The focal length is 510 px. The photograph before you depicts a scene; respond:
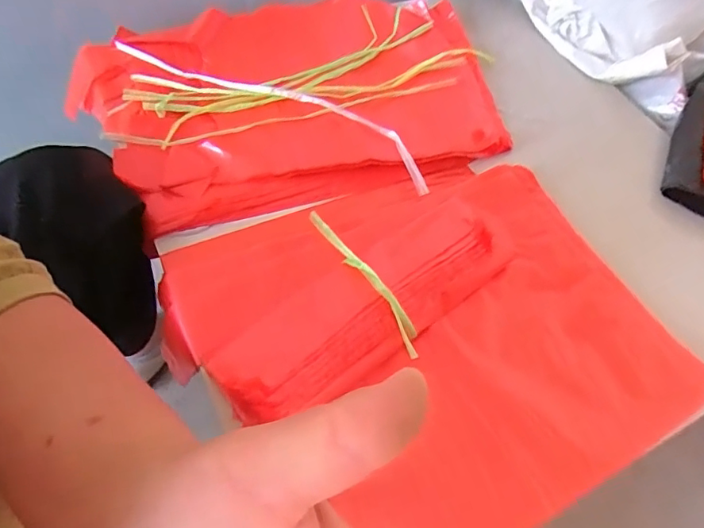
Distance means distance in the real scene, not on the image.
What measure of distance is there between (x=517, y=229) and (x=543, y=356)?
6.13 inches

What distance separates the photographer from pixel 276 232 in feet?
2.04

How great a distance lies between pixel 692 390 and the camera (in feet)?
1.85

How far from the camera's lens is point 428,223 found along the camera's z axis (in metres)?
0.62

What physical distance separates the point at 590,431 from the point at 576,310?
0.447 feet

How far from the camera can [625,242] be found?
71.0cm

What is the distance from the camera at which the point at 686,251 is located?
0.70 metres

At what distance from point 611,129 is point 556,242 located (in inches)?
11.64

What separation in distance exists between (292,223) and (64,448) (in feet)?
1.49

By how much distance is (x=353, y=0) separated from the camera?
829mm

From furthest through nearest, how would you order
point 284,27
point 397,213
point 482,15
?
point 482,15, point 284,27, point 397,213

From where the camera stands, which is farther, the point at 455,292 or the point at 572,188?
the point at 572,188

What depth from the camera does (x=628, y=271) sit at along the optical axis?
2.261ft

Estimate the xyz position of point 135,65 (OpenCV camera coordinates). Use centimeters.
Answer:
(-31.1, -28.5, 71.4)

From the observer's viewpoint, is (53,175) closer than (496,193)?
Yes

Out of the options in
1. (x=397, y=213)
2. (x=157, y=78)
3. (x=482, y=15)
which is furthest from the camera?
(x=482, y=15)

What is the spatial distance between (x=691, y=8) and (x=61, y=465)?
0.98 metres

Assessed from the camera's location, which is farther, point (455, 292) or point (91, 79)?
point (91, 79)

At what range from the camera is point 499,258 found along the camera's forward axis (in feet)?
2.02

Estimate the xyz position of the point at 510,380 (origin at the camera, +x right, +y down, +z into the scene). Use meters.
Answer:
(0.173, 0.127, 0.576)

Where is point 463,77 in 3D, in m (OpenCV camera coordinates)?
(0.161, -0.269, 0.737)

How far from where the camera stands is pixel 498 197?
2.163ft

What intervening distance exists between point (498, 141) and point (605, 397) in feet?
1.17
